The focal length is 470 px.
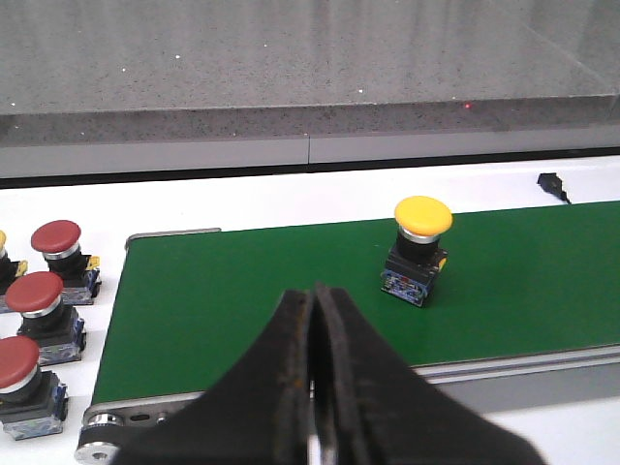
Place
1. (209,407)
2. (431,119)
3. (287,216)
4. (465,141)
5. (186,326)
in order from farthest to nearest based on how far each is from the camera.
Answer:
1. (465,141)
2. (431,119)
3. (287,216)
4. (186,326)
5. (209,407)

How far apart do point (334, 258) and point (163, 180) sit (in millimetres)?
298

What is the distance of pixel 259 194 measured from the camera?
56.4 centimetres

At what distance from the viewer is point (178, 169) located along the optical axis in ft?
1.928

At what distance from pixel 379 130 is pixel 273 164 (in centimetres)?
13.8

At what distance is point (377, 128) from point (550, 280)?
0.886 feet

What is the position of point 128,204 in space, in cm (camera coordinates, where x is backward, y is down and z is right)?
(-54.5, -0.7, -20.8)

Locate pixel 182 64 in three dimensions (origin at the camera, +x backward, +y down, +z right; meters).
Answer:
(-0.618, -0.190, -0.166)

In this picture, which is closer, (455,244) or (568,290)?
(568,290)

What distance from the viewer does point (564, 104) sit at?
1.873 ft

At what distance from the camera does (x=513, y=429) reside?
342mm

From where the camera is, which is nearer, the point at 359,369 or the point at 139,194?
the point at 359,369

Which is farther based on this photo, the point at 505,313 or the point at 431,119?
the point at 431,119

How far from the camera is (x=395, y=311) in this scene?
1.128ft

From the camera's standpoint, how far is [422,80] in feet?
1.936

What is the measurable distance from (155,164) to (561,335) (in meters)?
0.462

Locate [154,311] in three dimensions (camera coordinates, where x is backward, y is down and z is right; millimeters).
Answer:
(-343, 72, -112)

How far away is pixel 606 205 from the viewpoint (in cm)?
43.8

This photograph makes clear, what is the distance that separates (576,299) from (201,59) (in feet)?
1.694

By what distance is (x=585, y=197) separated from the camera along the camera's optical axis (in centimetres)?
56.6

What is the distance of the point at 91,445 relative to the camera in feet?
0.877

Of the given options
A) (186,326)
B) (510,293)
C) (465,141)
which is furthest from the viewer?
(465,141)

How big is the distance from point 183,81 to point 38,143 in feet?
0.580
